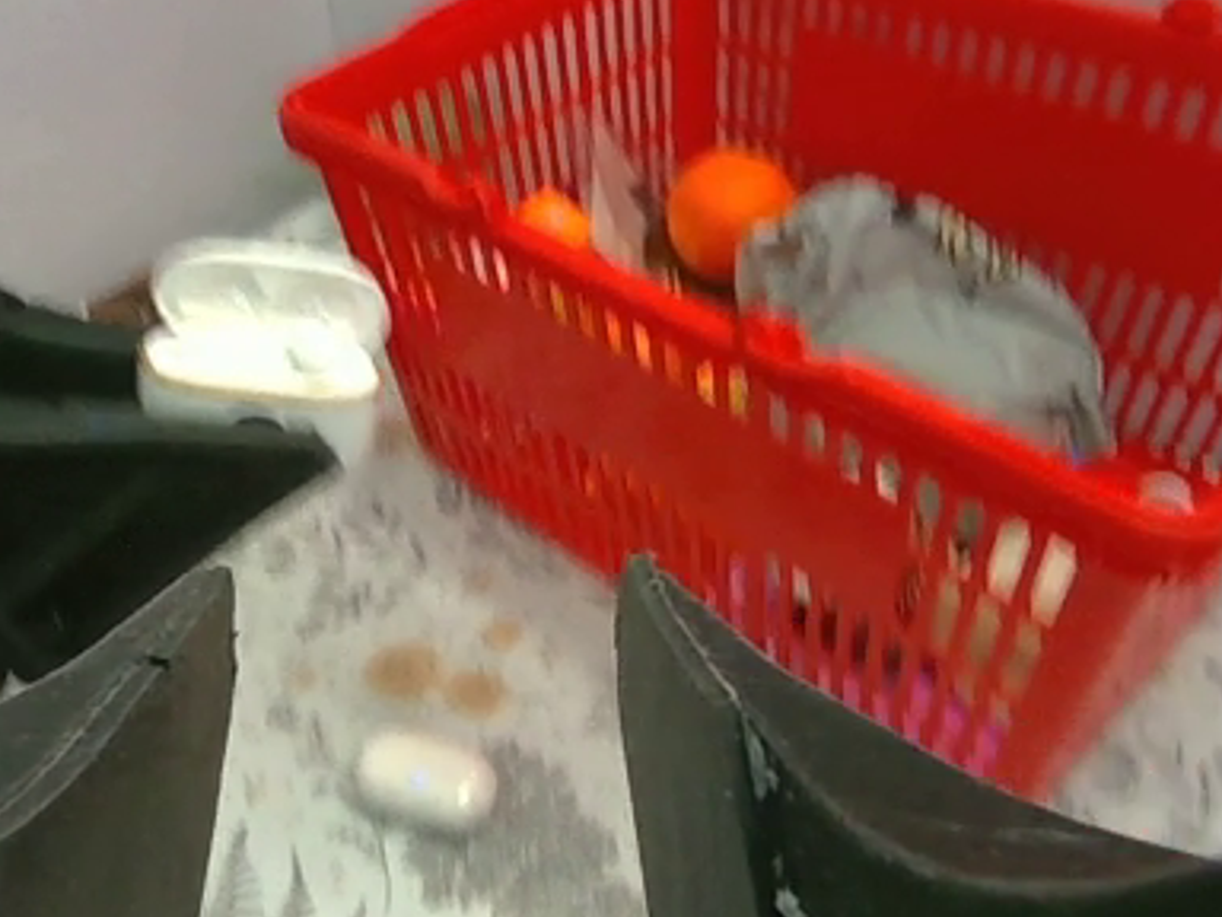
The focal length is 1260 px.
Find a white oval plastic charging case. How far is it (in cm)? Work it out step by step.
Position in the image: (268, 332)
Endpoints: (156, 330), (377, 362)
Size in the image = sqrt((377 - 156)**2 + (362 - 330)**2) = 223 px
Real size ~ 5.1 cm
Depth = focal length * real size / size in the image = 1260 * 5.1 / 223 = 28.8 cm
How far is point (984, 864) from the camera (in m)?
0.064
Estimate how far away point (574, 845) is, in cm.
55.4
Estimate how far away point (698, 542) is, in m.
0.557
